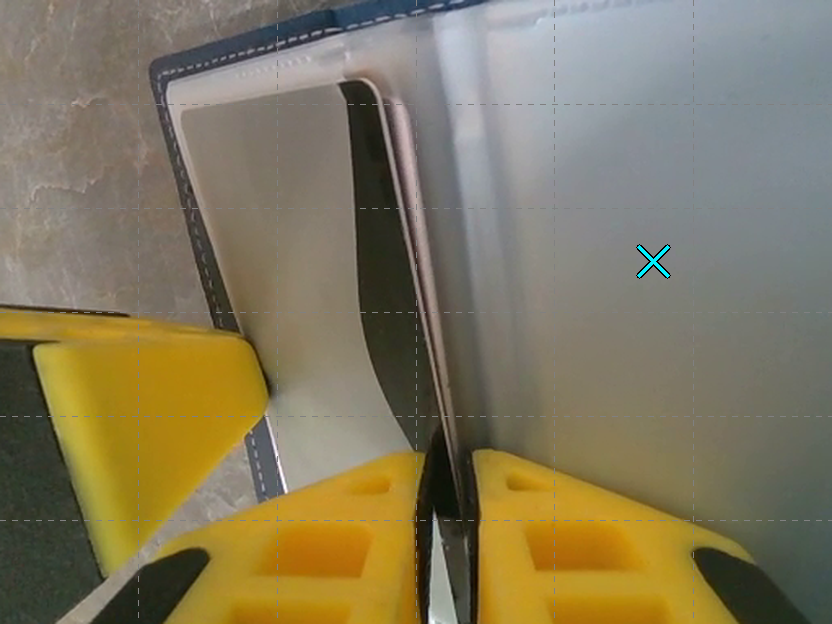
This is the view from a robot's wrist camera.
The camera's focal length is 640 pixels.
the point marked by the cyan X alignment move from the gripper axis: Right: 0.021 m and up: 0.041 m
